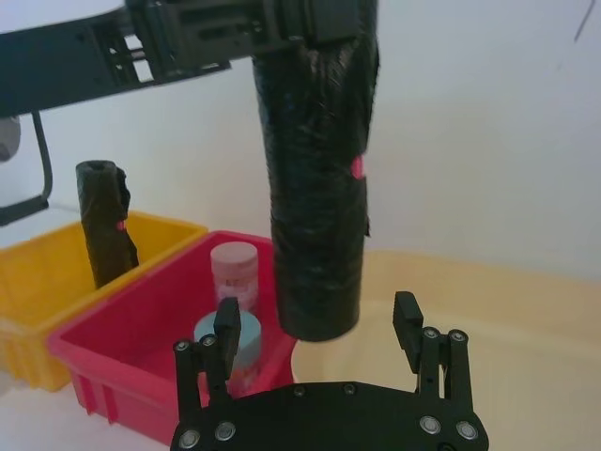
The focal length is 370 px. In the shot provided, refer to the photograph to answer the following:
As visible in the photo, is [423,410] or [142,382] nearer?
[423,410]

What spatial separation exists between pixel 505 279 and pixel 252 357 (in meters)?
0.290

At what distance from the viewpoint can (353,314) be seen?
0.636 feet

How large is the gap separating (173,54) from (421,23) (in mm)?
371

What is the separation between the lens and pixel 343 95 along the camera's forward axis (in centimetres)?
14.4

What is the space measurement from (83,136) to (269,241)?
422mm

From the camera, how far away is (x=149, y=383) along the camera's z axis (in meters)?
0.246

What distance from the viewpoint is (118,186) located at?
414mm

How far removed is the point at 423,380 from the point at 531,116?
375mm

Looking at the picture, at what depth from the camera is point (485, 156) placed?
0.426 metres

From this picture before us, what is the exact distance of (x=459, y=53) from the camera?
1.301ft

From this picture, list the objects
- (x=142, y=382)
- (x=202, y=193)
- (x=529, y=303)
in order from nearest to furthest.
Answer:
(x=142, y=382) → (x=529, y=303) → (x=202, y=193)

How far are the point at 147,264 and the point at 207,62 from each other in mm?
317

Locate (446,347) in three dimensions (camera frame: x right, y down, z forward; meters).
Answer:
(0.057, 0.048, 0.145)

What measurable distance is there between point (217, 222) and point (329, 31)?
49.1 cm

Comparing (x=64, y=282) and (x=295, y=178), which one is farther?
(x=64, y=282)

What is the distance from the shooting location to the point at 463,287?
0.414 meters

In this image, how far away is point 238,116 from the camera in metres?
0.519

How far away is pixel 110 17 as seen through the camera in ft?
0.380

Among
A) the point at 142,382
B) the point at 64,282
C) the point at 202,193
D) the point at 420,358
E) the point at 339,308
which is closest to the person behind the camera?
the point at 420,358

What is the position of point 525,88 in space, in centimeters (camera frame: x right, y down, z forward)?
(23.7, -14.5, 38.7)

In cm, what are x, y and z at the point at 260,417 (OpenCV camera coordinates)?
(-1.2, 5.5, 10.5)

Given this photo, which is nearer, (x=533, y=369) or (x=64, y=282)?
(x=533, y=369)
